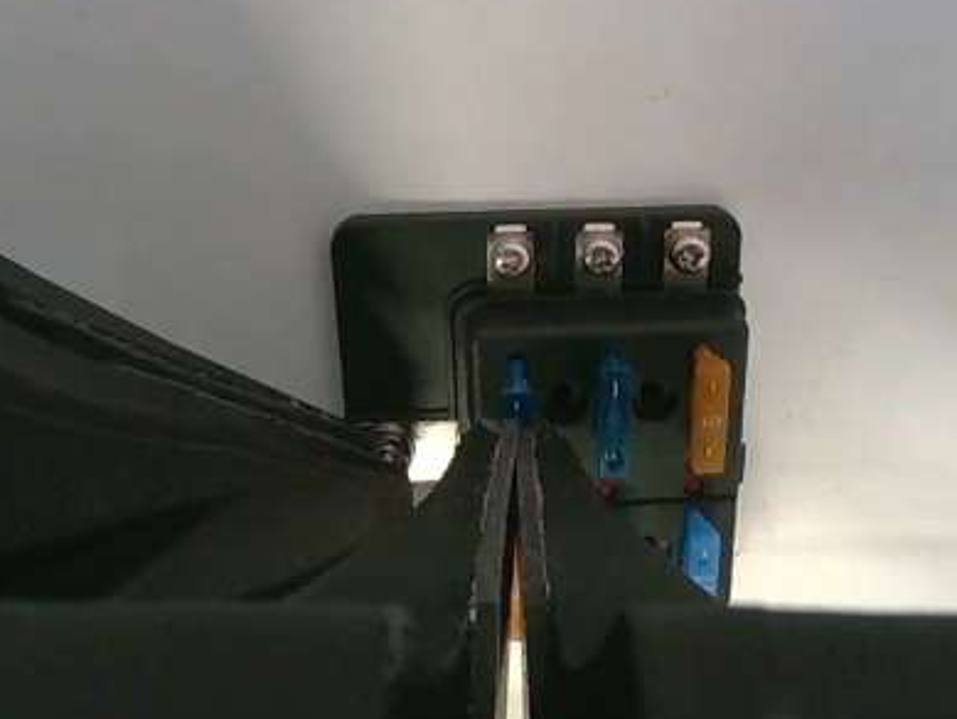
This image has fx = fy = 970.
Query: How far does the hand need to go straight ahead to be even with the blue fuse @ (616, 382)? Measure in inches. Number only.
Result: 0.6
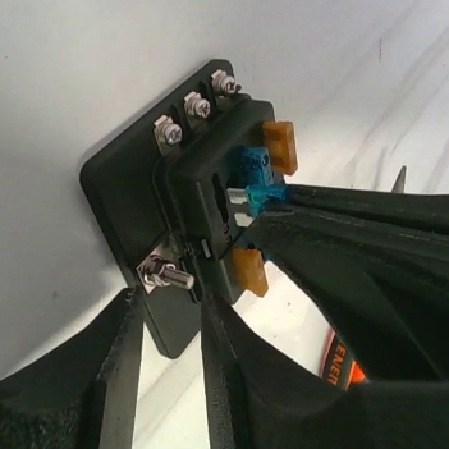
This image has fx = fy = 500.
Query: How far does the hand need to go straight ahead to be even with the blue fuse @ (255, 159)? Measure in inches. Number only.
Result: 1.3
